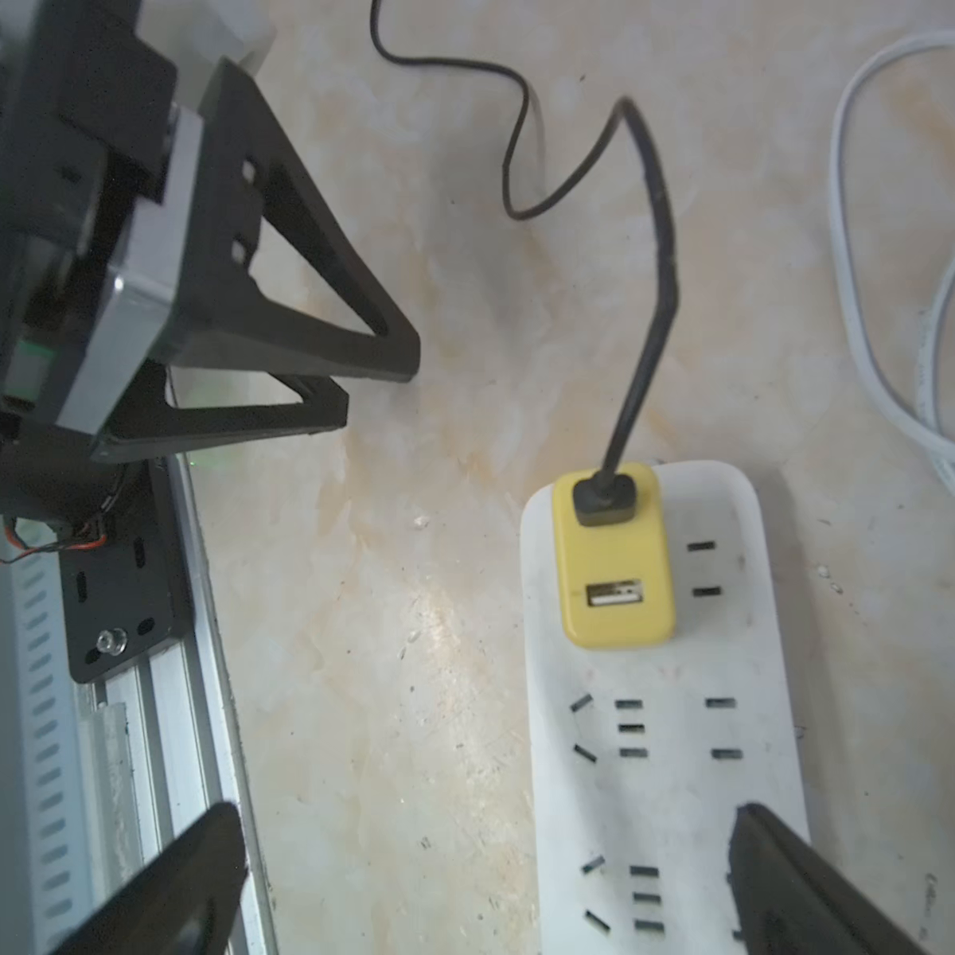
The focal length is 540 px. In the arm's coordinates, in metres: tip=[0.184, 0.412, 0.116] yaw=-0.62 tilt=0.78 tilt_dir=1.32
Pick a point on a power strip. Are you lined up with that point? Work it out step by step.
Power strip: at (652, 743)
Going straight down, the gripper lands at: (576, 738)
Offset right in the picture: about 0.022 m
Offset up in the picture: about 0.000 m
Picture right, in the arm's axes = (cos(yaw), sin(yaw)) = (cos(-0.62), sin(-0.62)) = (0.814, -0.581)
Picture up, in the arm's axes = (-sin(yaw), cos(yaw)) = (0.581, 0.814)
Move = offset right * picture right + offset up * picture up = 0.022 * (0.814, -0.581) + 0.000 * (0.581, 0.814) = (0.018, -0.013) m
Goal = tip + move = (0.184, 0.412) + (0.018, -0.013) = (0.202, 0.399) m
Length of the move = sqrt(0.018^2 + (-0.013)^2) = 0.022 m
Lined up (within 0.02 m)? 0.022 >= 0.02, so no
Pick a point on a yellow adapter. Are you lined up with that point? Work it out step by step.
Yellow adapter: at (613, 571)
Going straight down, the gripper lands at: (576, 738)
Offset right in the picture: about 0.020 m
Offset up in the picture: about 0.041 m
Picture right, in the arm's axes = (cos(yaw), sin(yaw)) = (cos(-0.62), sin(-0.62)) = (0.814, -0.581)
Picture up, in the arm's axes = (-sin(yaw), cos(yaw)) = (0.581, 0.814)
Move = offset right * picture right + offset up * picture up = 0.020 * (0.814, -0.581) + 0.041 * (0.581, 0.814) = (0.040, 0.022) m
Goal = tip + move = (0.184, 0.412) + (0.040, 0.022) = (0.224, 0.434) m
Length of the move = sqrt(0.040^2 + 0.022^2) = 0.046 m
Lined up (within 0.02 m)? 0.046 >= 0.02, so no
